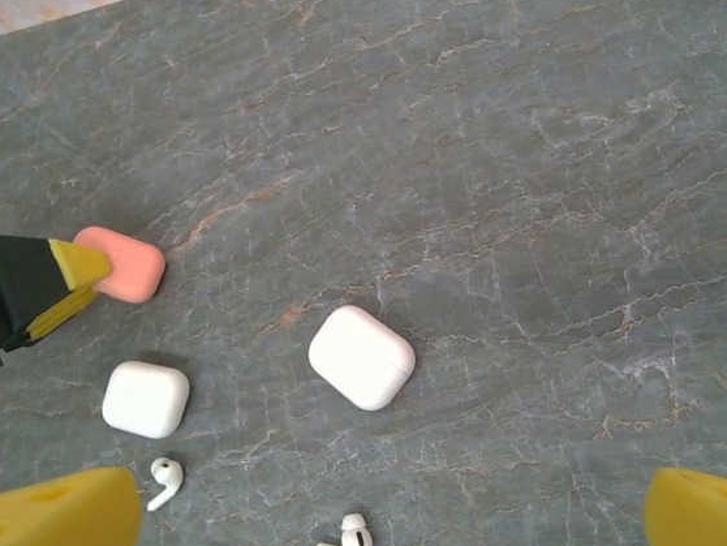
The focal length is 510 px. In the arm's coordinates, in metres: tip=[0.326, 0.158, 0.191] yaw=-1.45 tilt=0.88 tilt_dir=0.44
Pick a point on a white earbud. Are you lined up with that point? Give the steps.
White earbud: pixel (166, 469)
Spot straight below the gripper: (519, 493)
Gap right in the image ≈ -0.205 m
Gap up in the image ≈ 0.014 m
Image right, in the arm's axes = (cos(yaw), sin(yaw)) = (cos(-1.45), sin(-1.45)) = (0.121, -0.993)
Image up, in the arm's axes = (-sin(yaw), cos(yaw)) = (0.993, 0.121)
Move = gap right × image right + gap up × image up = -0.205 × (0.121, -0.993) + 0.014 × (0.993, 0.121) = (-0.011, 0.205) m
Goal = tip + move = (0.326, 0.158) + (-0.011, 0.205) = (0.315, 0.363) m
Distance to move = √((-0.011)² + 0.205²) = 0.205 m
Lined up (within 0.02 m)? 0.205 ≥ 0.02, so no
